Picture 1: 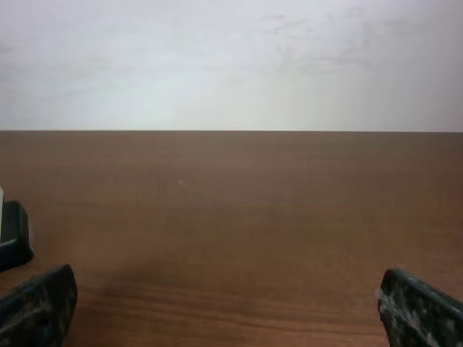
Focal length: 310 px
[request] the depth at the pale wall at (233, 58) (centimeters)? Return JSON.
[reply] {"result_cm": 56.2}
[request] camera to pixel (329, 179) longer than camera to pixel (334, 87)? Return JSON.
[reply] {"result": false}
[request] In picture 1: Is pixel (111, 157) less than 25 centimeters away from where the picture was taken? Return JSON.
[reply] {"result": false}
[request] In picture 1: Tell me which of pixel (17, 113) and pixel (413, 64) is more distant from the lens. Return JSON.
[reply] {"result": "pixel (17, 113)"}
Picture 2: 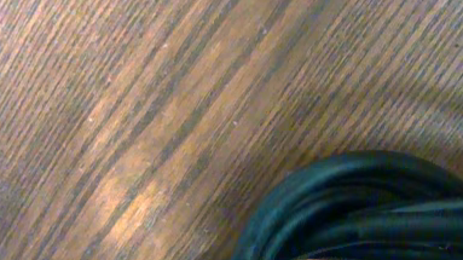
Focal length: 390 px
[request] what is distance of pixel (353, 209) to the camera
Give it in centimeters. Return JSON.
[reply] {"result_cm": 9.7}
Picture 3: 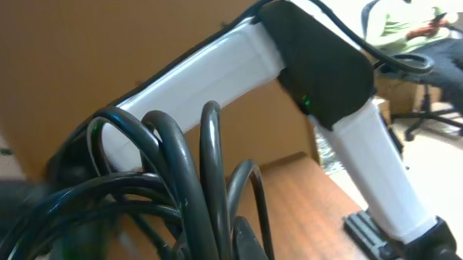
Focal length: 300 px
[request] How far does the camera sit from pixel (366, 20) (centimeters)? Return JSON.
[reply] {"result_cm": 222.5}
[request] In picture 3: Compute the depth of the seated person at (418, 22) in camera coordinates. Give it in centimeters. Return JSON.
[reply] {"result_cm": 213.6}
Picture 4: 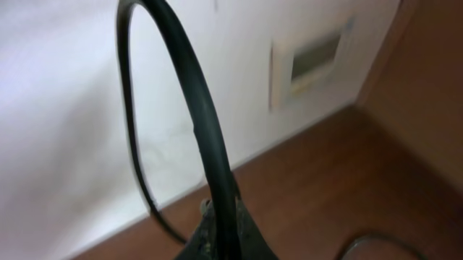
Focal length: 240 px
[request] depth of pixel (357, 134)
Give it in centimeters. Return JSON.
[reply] {"result_cm": 50.4}
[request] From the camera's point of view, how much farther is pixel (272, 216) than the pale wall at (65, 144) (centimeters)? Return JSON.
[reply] {"result_cm": 17.5}
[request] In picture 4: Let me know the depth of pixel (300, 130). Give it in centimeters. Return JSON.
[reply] {"result_cm": 52.4}
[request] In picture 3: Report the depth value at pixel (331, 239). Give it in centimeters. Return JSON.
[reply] {"result_cm": 61.3}
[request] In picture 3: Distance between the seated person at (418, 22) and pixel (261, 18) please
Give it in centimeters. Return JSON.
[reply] {"result_cm": 237.7}
